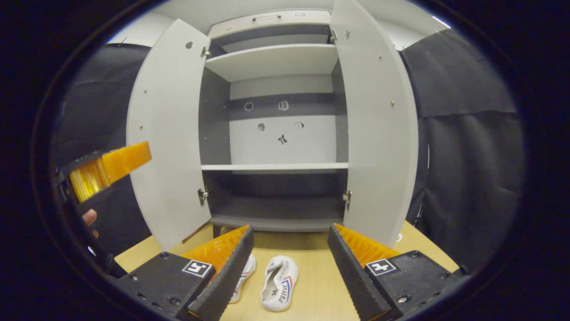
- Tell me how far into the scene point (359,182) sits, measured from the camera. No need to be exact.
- 34 centimetres
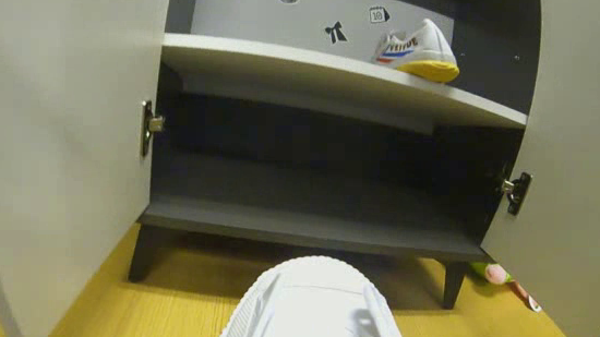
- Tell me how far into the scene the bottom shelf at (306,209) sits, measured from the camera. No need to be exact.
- 42 centimetres
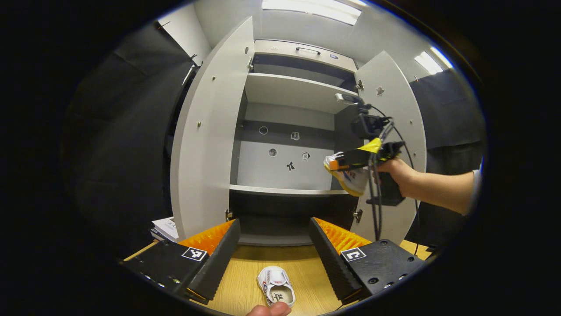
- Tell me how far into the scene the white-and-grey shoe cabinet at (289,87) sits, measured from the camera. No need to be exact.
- 49 centimetres
